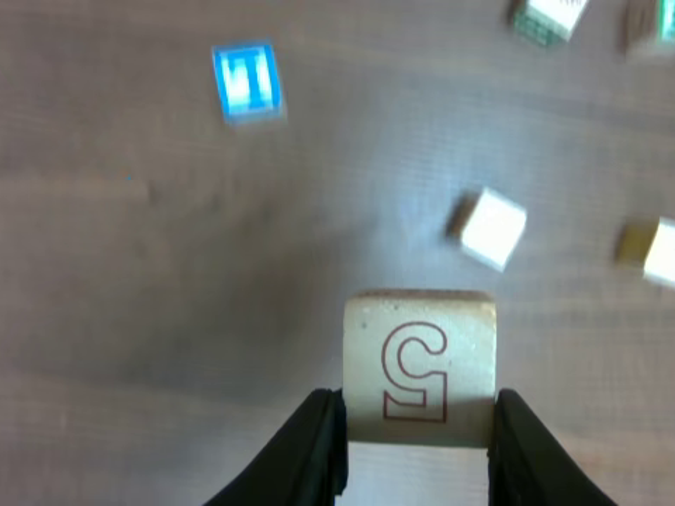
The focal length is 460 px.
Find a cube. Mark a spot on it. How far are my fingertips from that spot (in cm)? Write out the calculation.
Where the fingertips would meet: at (397, 416), depth ≈ 9.5 cm
Cube: at (421, 332), depth ≈ 9.1 cm
Forward = object depth - fingertip depth = 9.1 - 9.5 = -0.4 cm
Right of the fingertips ≈ 0.5 cm
Down from the fingertips ≈ -1.8 cm
Straight-line distance = √(forward² + right² + down²) = √((-0.4)² + 0.5² + (-1.8)²) = 1.9 cm
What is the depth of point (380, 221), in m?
0.280
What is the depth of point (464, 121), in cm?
27.9
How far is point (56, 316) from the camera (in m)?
0.262
